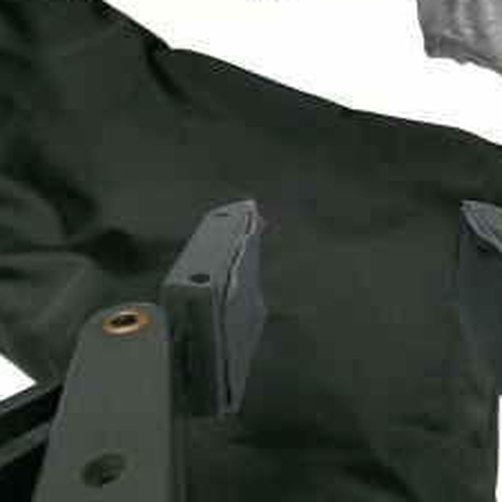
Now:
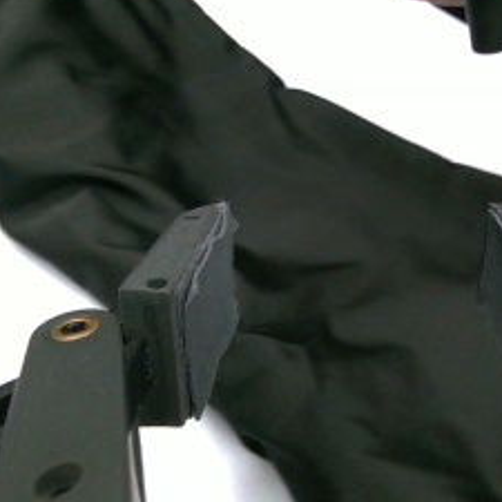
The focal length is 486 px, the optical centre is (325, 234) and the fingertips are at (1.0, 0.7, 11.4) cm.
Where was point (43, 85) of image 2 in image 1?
out of view
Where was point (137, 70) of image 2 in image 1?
out of view
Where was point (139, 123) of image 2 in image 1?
out of view
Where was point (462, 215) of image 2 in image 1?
[362, 165]
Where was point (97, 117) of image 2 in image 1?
out of view
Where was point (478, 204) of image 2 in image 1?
[379, 150]
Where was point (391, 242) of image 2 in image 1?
[287, 203]
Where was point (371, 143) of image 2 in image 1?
[263, 100]
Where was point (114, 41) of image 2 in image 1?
out of view
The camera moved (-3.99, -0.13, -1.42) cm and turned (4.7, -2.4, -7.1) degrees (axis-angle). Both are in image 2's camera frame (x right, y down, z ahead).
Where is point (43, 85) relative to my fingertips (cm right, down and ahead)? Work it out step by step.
Same point in image 1: out of view, so can't triangulate
Depth by eye ≈ 19.7 cm
Right of the camera ≈ -11.6 cm
Down from the camera ≈ -6.1 cm
From the fingertips = (right, down, depth) - fingertips = (-11.6, -6.1, 19.7) - (1.0, 0.7, 11.4) = (-12.6, -6.8, 8.3) cm
If I closed now, would that point be between the fingertips? no
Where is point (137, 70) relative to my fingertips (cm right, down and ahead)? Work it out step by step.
Same point in image 1: out of view, so can't triangulate
Depth by eye ≈ 24.2 cm
Right of the camera = (x - centre x) · depth / focal length = (137 - 325) · 24.2 / 486 = -9.4 cm
Down from the camera = (y - centre y) · depth / focal length = (70 - 234) · 24.2 / 486 = -8.2 cm
From the fingertips = (right, down, depth) - fingertips = (-9.4, -8.2, 24.2) - (1.0, 0.7, 11.4) = (-10.4, -8.9, 12.8) cm
If I closed now, would that point be between the fingertips? no
